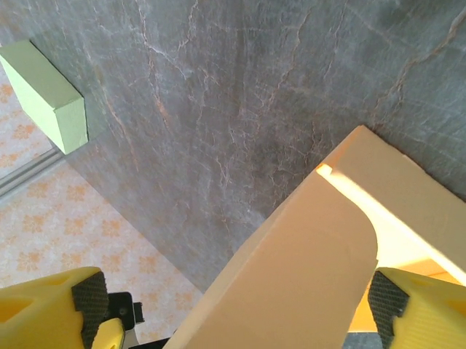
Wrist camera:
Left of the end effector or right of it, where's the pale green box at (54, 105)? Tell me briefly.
Should be left.
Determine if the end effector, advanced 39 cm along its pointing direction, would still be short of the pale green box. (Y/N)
N
